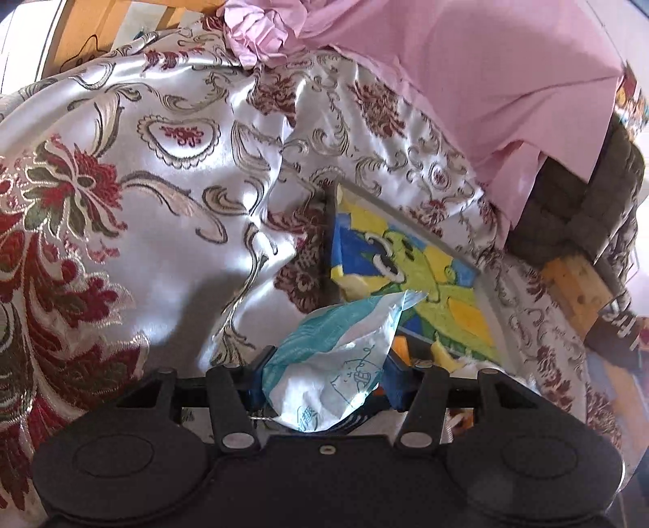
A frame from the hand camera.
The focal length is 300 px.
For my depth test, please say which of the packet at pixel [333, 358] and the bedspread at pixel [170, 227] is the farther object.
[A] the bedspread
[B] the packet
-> [A]
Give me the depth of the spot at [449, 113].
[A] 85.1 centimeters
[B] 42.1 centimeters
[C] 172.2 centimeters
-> [A]
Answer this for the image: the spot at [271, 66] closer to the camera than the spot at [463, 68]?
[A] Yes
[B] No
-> [A]
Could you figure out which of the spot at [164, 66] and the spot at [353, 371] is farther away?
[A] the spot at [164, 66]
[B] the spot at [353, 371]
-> [A]
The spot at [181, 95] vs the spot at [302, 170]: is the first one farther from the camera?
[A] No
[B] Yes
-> [A]
